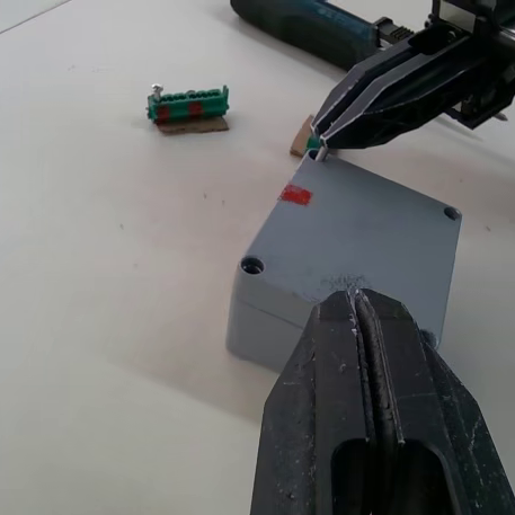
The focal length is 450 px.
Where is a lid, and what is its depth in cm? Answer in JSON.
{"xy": [362, 243], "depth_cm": 17.1}
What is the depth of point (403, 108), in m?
0.17
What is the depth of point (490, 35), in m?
0.18
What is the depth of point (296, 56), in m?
0.36
